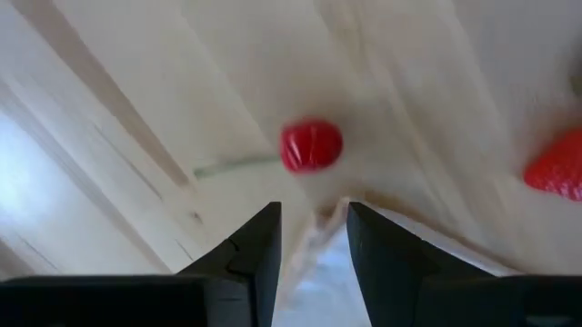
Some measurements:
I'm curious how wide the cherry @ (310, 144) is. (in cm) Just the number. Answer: 2.7
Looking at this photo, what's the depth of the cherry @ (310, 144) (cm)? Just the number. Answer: 12.4
